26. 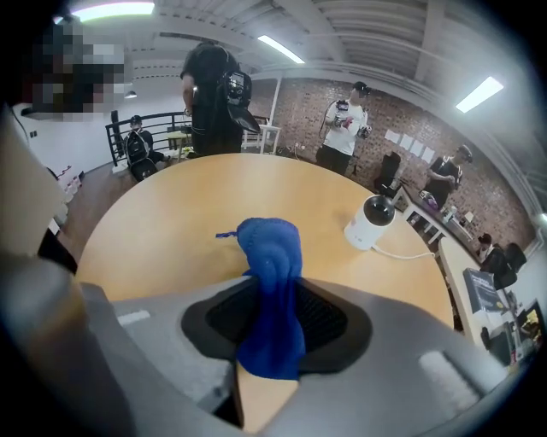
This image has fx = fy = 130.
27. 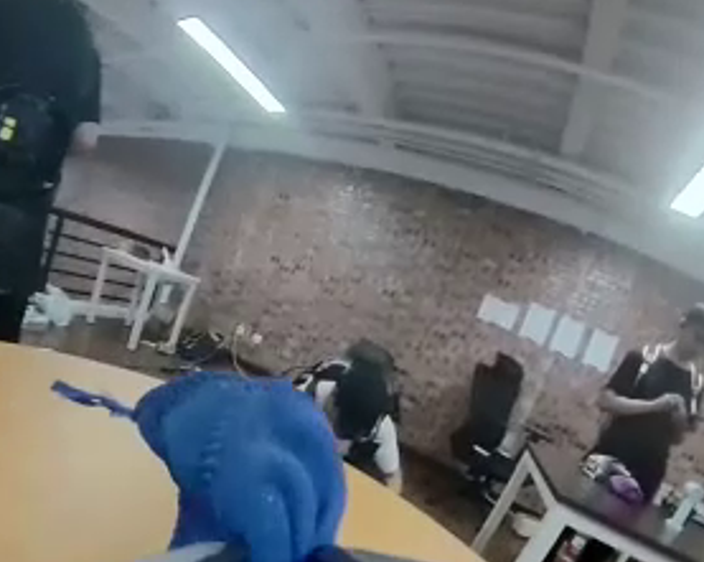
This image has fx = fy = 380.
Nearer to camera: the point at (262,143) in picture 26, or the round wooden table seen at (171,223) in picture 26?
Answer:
It's the round wooden table seen at (171,223) in picture 26.
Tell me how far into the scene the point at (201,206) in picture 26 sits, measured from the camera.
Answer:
261 millimetres from the camera.
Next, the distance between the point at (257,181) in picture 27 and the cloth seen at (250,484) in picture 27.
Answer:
Around 4183 millimetres.
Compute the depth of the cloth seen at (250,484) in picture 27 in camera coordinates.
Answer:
About 84 millimetres from the camera.
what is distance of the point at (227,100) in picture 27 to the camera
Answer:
Its depth is about 3933 millimetres.
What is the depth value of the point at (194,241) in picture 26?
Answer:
197 millimetres from the camera.
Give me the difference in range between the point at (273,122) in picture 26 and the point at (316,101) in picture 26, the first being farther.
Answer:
The point at (273,122) in picture 26 is 1019 millimetres farther back.
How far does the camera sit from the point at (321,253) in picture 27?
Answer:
The camera is 3612 millimetres from the point at (321,253) in picture 27.
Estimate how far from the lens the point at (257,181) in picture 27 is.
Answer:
It's about 4002 millimetres away.
